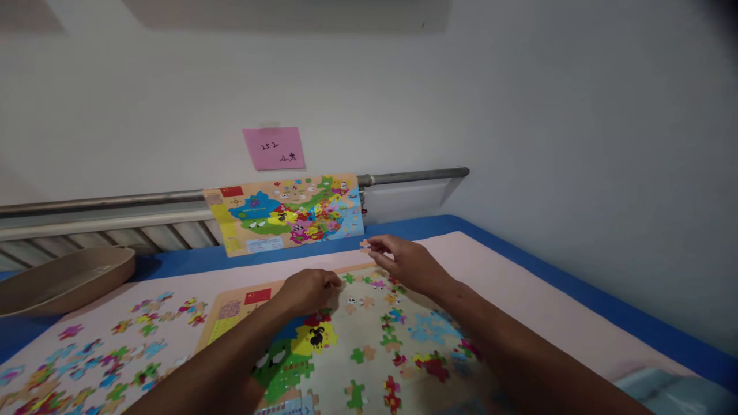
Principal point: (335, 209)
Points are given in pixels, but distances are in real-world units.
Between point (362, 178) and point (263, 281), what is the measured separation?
44.9 centimetres

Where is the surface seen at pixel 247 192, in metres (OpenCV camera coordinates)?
(-0.243, -0.063, 0.501)

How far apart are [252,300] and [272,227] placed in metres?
0.243

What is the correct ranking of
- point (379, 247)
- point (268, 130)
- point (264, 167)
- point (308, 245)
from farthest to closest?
point (308, 245)
point (264, 167)
point (268, 130)
point (379, 247)

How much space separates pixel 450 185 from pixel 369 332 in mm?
691

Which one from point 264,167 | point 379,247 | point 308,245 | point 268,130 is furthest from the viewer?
point 308,245

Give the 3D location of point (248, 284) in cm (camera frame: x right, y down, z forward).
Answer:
(-20.6, 23.5, 42.8)

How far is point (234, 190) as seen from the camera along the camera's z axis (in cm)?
49.3

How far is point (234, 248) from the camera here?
0.543 m

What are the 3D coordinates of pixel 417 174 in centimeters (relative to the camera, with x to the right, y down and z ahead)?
(26.1, -14.7, 58.1)

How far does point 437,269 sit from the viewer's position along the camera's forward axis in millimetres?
264

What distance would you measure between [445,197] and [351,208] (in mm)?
434

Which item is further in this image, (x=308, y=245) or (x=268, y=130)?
(x=308, y=245)

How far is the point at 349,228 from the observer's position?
59.2 cm

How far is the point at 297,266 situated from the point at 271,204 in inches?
9.46

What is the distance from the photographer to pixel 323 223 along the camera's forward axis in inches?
22.32

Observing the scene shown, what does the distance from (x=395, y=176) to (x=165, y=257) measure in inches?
31.12

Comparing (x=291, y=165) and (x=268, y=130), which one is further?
(x=291, y=165)

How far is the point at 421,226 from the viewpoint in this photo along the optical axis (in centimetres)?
66.0

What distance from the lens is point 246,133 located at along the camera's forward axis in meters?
0.476

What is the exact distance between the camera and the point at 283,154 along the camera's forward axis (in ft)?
1.710

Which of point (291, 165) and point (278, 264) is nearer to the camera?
point (278, 264)

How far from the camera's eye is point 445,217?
2.099ft
